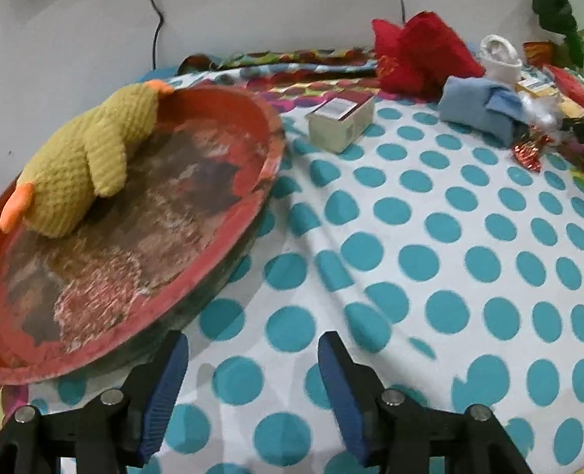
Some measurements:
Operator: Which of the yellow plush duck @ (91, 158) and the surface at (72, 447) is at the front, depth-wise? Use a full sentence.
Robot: Between the yellow plush duck @ (91, 158) and the surface at (72, 447), the one that comes first in depth is the surface at (72, 447).
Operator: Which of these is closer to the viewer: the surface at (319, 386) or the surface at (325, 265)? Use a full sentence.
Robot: When the surface at (319, 386) and the surface at (325, 265) are compared by distance to the camera, the closer is the surface at (319, 386).
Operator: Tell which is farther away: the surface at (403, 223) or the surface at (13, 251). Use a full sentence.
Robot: Of the pair the surface at (403, 223) and the surface at (13, 251), the one farther out is the surface at (13, 251).
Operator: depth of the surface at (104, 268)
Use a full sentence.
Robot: Along the camera's viewing axis, the surface at (104, 268) is 185mm out.
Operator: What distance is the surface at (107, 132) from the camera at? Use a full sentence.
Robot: The surface at (107, 132) appears at a camera distance of 200mm.
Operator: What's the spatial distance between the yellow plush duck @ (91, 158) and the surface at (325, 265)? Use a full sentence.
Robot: The real-world distance between the yellow plush duck @ (91, 158) and the surface at (325, 265) is approximately 177mm.
